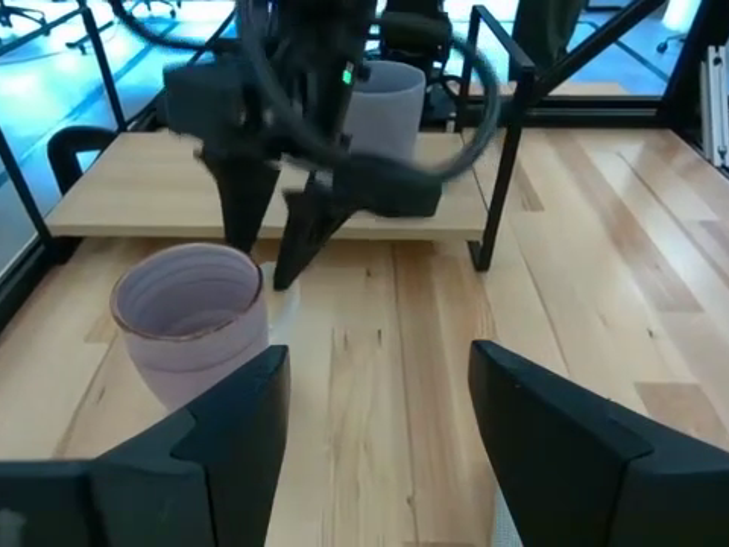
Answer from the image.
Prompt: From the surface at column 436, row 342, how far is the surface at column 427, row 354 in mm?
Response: Around 15 mm.

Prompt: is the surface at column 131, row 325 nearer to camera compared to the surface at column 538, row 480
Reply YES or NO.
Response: NO.

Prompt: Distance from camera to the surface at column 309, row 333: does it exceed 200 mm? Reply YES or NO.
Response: YES.

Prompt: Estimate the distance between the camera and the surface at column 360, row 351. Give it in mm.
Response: Around 378 mm.

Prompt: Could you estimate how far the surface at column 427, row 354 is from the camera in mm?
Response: Around 380 mm.

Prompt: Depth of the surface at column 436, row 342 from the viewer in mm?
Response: Around 390 mm.

